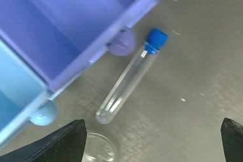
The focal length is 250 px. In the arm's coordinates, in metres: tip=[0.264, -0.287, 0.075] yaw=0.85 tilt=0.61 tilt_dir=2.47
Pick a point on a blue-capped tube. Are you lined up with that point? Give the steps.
Blue-capped tube: at (131, 76)
Spot straight below the gripper: (155, 98)
Gap right in the picture ≈ -0.019 m
Gap up in the picture ≈ 0.019 m
Picture right, in the arm's axes = (cos(yaw), sin(yaw)) = (cos(0.85), sin(0.85)) = (0.660, 0.751)
Picture up, in the arm's axes = (-sin(yaw), cos(yaw)) = (-0.751, 0.660)
Move = gap right * picture right + gap up * picture up = -0.019 * (0.660, 0.751) + 0.019 * (-0.751, 0.660) = (-0.027, -0.002) m
Target = tip + move = (0.264, -0.287) + (-0.027, -0.002) = (0.237, -0.289) m
Distance to move = sqrt((-0.027)^2 + (-0.002)^2) = 0.027 m
Lined up (within 0.02 m)? 0.027 >= 0.02, so no
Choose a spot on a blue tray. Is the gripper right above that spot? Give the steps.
Blue tray: at (38, 17)
Spot straight below the gripper: (155, 98)
Gap right in the picture ≈ -0.081 m
Gap up in the picture ≈ 0.065 m
Picture right, in the arm's axes = (cos(yaw), sin(yaw)) = (cos(0.85), sin(0.85)) = (0.660, 0.751)
Picture up, in the arm's axes = (-sin(yaw), cos(yaw)) = (-0.751, 0.660)
Move = gap right * picture right + gap up * picture up = -0.081 * (0.660, 0.751) + 0.065 * (-0.751, 0.660) = (-0.102, -0.018) m
Target = tip + move = (0.264, -0.287) + (-0.102, -0.018) = (0.162, -0.305) m
Distance to move = sqrt((-0.102)^2 + (-0.018)^2) = 0.104 m
Lined up (within 0.02 m)? 0.104 >= 0.02, so no
